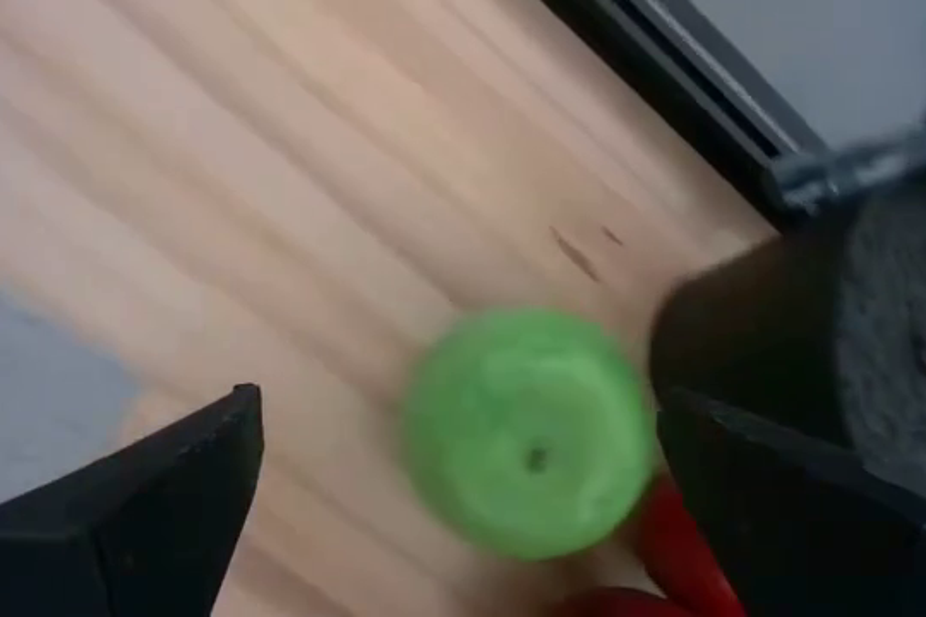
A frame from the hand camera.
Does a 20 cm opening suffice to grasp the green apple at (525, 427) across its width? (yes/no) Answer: Yes.
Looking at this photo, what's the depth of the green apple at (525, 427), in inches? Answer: Estimated at 5.9 in.
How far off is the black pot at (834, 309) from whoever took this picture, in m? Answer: I'd say 0.151 m.
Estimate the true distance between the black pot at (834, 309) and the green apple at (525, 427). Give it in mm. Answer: 91 mm
